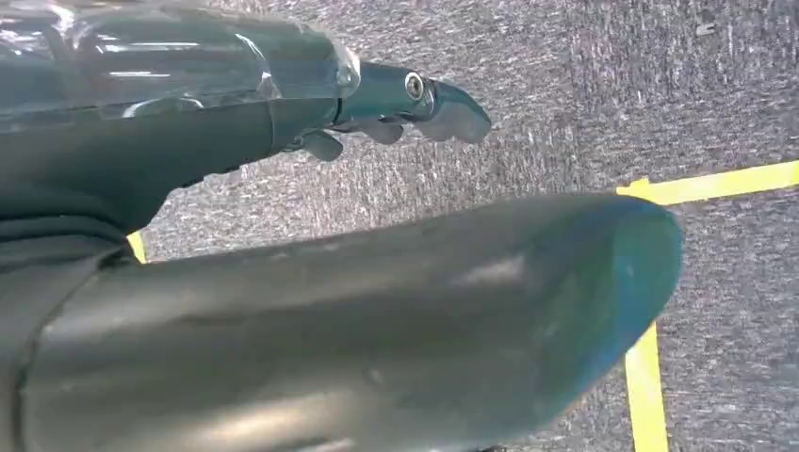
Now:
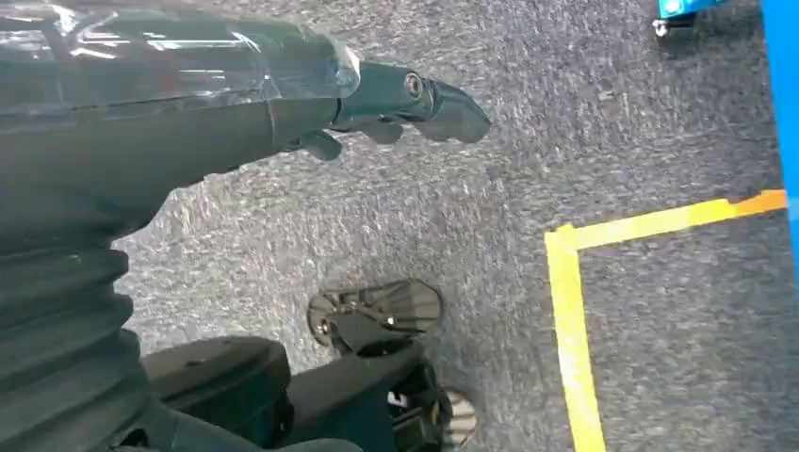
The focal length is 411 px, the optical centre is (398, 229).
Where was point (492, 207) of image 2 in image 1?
[558, 158]
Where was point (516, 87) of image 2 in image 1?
[596, 22]
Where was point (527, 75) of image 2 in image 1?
[610, 9]
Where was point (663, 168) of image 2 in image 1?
[770, 115]
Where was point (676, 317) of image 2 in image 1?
[766, 288]
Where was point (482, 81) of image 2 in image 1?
[557, 17]
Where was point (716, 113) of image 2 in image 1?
out of view
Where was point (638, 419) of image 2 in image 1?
[707, 394]
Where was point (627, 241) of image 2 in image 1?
[715, 199]
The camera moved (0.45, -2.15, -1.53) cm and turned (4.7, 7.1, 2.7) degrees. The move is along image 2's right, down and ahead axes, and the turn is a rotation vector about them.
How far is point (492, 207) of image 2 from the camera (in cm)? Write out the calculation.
In image 1: (558, 158)
Lens distortion: small
With the camera's turn undone = (558, 158) rotated by (-4.7, -7.1, -2.7) degrees = (498, 188)
Disparity in y = 188 − 207 = -19 px
Pixels from centre = 188 − 229 = -41 px
Depth = (focal length × move down − pixels from centre × move ahead) / disparity = (411 × (-2.15) − (-41) × (-1.53)) / (-19) = (-883.65 − 62.73) / (-19) = -946.38 / (-19) = 49.8 cm
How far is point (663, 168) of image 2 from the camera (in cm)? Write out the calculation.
In image 1: (770, 115)
Lens distortion: small
With the camera's turn undone = (770, 115) rotated by (-4.7, -7.1, -2.7) degrees = (676, 145)
Disparity in y = 145 − 168 = -23 px
Pixels from centre = 145 − 229 = -84 px
Depth = (focal length × move down − pixels from centre × move ahead) / disparity = (411 × (-2.15) − (-84) × (-1.53)) / (-23) = (-883.65 − 128.52) / (-23) = -1012.17 / (-23) = 44.0 cm
